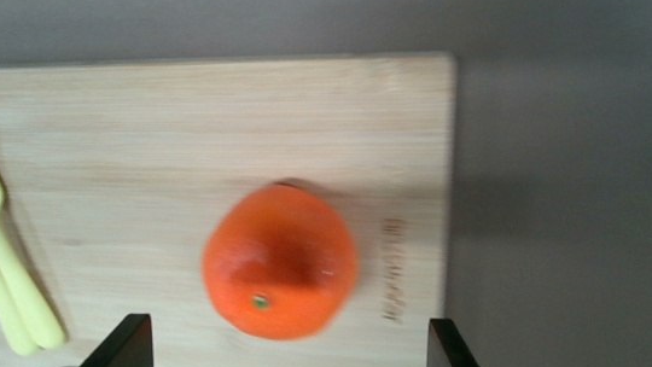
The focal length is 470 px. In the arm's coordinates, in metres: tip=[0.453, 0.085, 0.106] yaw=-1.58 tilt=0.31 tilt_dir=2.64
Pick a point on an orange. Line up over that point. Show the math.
Orange: at (280, 255)
Going straight down, the gripper lands at: (311, 271)
Offset right in the image ≈ -0.014 m
Offset up in the image ≈ 0.007 m
Image right, in the arm's axes = (cos(yaw), sin(yaw)) = (cos(-1.58), sin(-1.58)) = (-0.009, -1.000)
Image up, in the arm's axes = (-sin(yaw), cos(yaw)) = (1.000, -0.009)
Move = offset right · image right + offset up · image up = -0.014 · (-0.009, -1.000) + 0.007 · (1.000, -0.009) = (0.007, 0.014) m
Goal = tip + move = (0.453, 0.085) + (0.007, 0.014) = (0.460, 0.099) m
Length of the move = √(0.007² + 0.014²) = 0.016 m
Already lined up (within 0.02 m)? 0.016 < 0.02, so yes
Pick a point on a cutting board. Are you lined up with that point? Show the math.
Cutting board: at (121, 161)
Going straight down, the gripper lands at: (311, 271)
Offset right in the image ≈ -0.115 m
Offset up in the image ≈ 0.029 m
Image right, in the arm's axes = (cos(yaw), sin(yaw)) = (cos(-1.58), sin(-1.58)) = (-0.009, -1.000)
Image up, in the arm's axes = (-sin(yaw), cos(yaw)) = (1.000, -0.009)
Move = offset right · image right + offset up · image up = -0.115 · (-0.009, -1.000) + 0.029 · (1.000, -0.009) = (0.030, 0.115) m
Goal = tip + move = (0.453, 0.085) + (0.030, 0.115) = (0.483, 0.200) m
Length of the move = √(0.030² + 0.115²) = 0.119 m
Lined up (within 0.02 m)? 0.119 ≥ 0.02, so no
